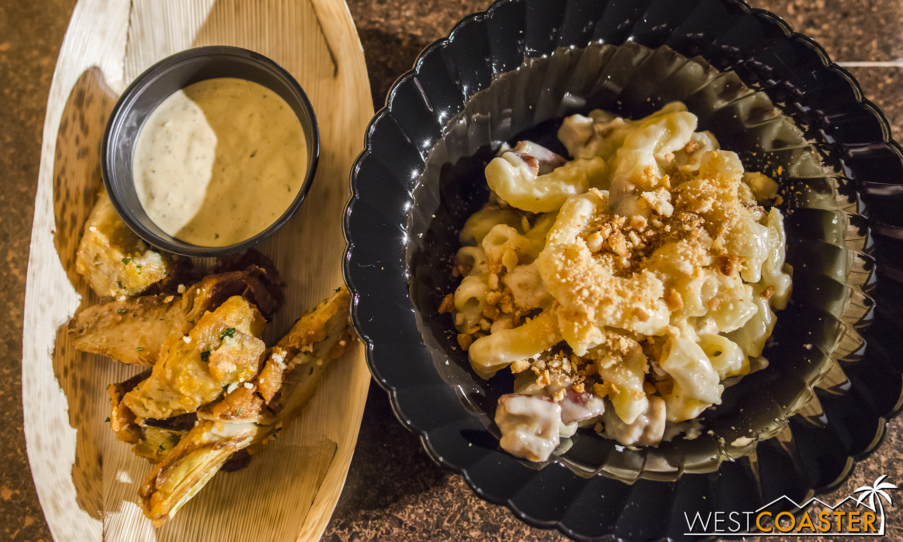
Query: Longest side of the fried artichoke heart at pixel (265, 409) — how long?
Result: Physically, the fried artichoke heart at pixel (265, 409) is about 8.4 centimeters in length.
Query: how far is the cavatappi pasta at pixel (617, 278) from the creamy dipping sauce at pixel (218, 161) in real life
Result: The distance separating the creamy dipping sauce at pixel (218, 161) and the cavatappi pasta at pixel (617, 278) is roughly 12.7 centimeters.
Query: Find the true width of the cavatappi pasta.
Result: The real-world width of the cavatappi pasta is close to 9.5 centimeters.
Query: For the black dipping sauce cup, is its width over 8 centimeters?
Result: no
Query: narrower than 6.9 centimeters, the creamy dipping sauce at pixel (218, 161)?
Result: yes
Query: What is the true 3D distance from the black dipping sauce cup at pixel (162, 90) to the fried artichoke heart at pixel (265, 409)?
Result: Measured point to point, the black dipping sauce cup at pixel (162, 90) and the fried artichoke heart at pixel (265, 409) are 10.5 centimeters apart.
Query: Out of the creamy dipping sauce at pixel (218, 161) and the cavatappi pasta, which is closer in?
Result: In the comparison between the creamy dipping sauce at pixel (218, 161) and the cavatappi pasta, the closer to the camera is the cavatappi pasta.
